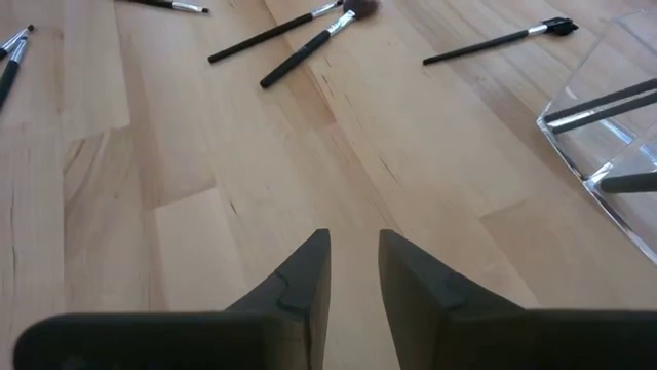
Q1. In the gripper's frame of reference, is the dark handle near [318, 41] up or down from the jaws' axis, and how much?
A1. 72 millimetres up

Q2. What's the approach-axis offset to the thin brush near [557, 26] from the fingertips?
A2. 231 millimetres

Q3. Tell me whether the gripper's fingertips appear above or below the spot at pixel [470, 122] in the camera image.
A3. below

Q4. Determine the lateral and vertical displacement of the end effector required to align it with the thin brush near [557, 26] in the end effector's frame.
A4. 197 millimetres right, 87 millimetres up

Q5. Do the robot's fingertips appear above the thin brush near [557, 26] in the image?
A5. no

